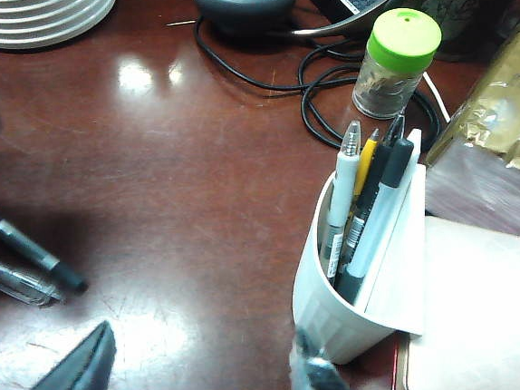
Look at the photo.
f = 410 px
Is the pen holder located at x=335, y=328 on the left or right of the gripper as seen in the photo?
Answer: Easy: right.
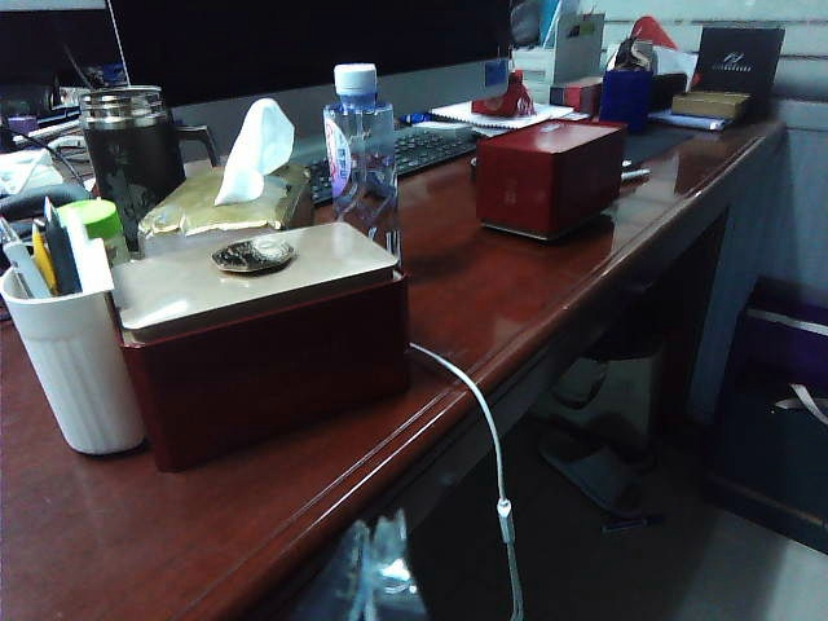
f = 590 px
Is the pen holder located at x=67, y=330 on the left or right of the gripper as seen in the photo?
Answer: Easy: left.
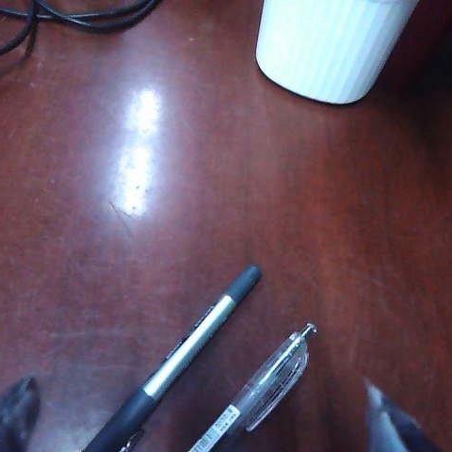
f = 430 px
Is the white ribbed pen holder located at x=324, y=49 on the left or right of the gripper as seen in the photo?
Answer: Easy: right.
